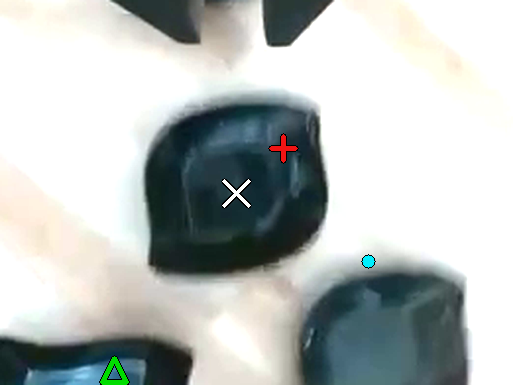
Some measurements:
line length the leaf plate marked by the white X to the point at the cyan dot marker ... 8.9 cm
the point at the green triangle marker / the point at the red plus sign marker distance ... 12.6 cm
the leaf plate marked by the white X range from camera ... 31.3 cm
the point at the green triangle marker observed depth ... 28.3 cm
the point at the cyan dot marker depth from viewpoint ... 35.2 cm
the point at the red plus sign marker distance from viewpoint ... 31.8 cm
